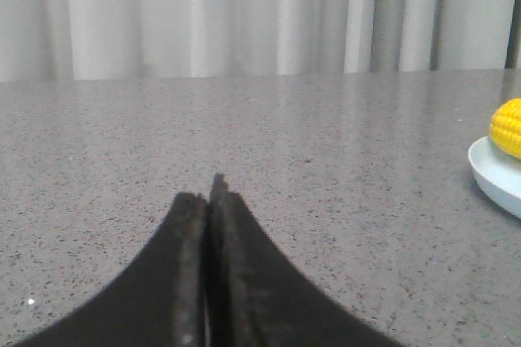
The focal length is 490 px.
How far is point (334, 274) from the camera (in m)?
0.277
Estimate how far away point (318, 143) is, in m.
0.470
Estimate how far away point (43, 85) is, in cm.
72.9
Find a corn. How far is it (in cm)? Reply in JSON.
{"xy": [510, 127], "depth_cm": 38.7}
